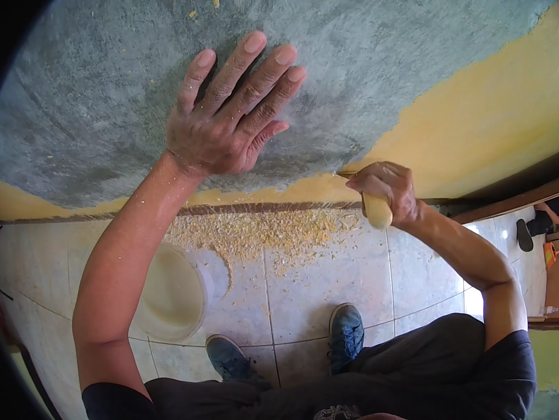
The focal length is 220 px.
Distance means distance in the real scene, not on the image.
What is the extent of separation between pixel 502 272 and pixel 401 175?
238 mm

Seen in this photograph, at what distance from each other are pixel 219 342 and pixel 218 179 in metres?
0.419

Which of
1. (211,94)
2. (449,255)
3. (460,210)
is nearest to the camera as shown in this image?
(211,94)

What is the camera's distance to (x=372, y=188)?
0.777 ft

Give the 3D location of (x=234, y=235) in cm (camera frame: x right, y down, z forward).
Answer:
(-12.5, 7.0, 58.7)

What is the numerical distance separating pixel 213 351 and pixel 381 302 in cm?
52.1

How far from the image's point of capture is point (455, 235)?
23.5 centimetres

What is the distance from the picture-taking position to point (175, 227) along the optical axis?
573mm

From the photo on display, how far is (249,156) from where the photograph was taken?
0.710 feet

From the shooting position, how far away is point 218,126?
0.165m

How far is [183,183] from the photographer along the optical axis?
0.212 m

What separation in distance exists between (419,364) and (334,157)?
12.94 inches

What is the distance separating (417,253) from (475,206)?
1.132 ft

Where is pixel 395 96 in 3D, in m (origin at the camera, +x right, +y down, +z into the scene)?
(0.109, -0.113, 0.167)

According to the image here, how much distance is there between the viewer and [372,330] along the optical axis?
1.808 ft

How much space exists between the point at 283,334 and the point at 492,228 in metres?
1.122

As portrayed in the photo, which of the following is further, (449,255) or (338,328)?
(338,328)

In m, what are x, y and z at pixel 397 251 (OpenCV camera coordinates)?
(0.386, 0.137, 0.623)

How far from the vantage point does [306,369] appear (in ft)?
1.656

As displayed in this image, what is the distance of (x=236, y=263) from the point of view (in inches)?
22.43

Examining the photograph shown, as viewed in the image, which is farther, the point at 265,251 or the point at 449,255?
the point at 265,251

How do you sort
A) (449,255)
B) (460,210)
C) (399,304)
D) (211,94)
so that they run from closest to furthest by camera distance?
(211,94), (449,255), (399,304), (460,210)

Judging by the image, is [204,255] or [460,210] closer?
[204,255]
